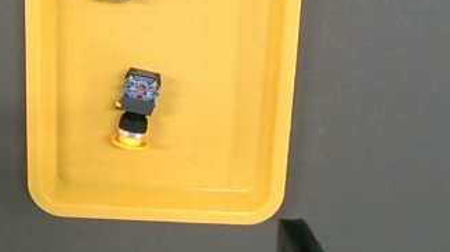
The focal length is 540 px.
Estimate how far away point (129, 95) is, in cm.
53.0
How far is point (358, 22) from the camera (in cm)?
54.1
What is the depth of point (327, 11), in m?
0.54
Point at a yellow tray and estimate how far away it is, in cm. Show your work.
Pixel: (207, 21)
Edges: (27, 50), (296, 61)
Span in the image = √((296 - 27)² + (61 - 50)²) = 269 px
True span ≈ 26.5 cm
Depth = focal length × true span / span in the image = 540 × 26.5 / 269 = 53.2 cm
